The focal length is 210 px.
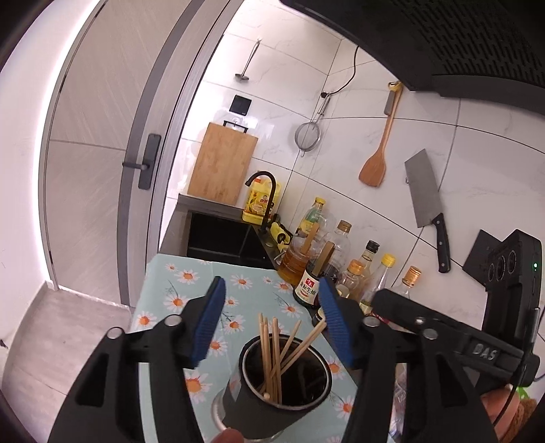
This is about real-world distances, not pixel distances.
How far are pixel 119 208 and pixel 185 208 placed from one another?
1.333 feet

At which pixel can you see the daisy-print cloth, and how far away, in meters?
(170, 300), 0.407 meters

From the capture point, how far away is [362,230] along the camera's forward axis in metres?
0.581

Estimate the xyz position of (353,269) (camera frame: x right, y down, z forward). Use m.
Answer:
(0.178, 0.092, 0.445)

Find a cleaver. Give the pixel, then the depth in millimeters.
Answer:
(425, 197), 389 millimeters

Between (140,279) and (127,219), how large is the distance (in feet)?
1.334

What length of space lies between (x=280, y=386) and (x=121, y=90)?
4.050 ft

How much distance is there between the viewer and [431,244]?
369 mm

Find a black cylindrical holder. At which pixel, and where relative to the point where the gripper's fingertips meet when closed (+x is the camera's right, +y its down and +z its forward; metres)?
(272, 407), offset (-0.001, 0.126, 0.009)

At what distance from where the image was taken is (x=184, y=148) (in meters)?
0.885

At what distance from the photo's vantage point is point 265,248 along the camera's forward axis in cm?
84.0

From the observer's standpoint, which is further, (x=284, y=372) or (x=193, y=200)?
(x=193, y=200)

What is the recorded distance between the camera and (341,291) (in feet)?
1.518

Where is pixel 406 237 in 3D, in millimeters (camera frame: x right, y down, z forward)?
(320, 23, 437)

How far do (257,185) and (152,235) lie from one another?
0.634 meters

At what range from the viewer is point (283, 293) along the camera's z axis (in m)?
0.594

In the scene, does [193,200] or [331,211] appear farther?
[193,200]

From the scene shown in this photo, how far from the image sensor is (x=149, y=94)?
72.2 centimetres

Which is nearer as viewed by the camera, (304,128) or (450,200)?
(450,200)

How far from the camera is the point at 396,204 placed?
481mm
